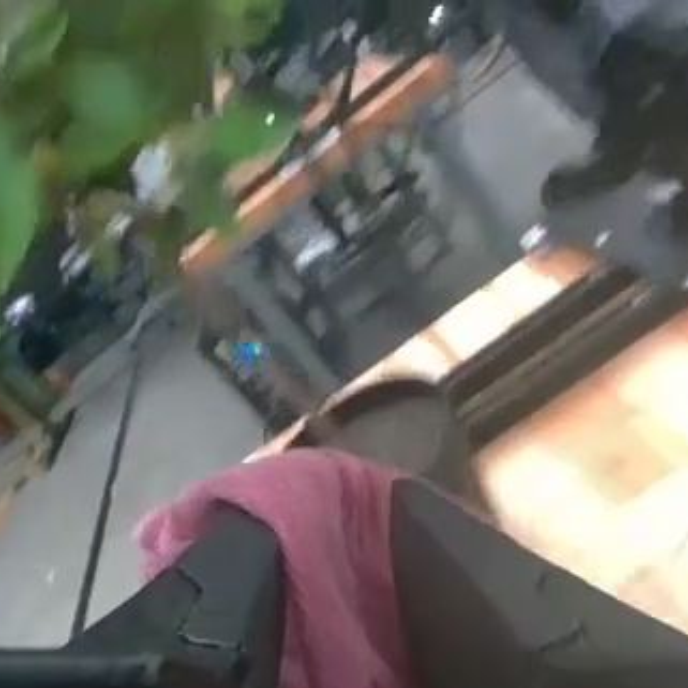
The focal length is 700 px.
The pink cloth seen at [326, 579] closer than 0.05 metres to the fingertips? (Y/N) Y
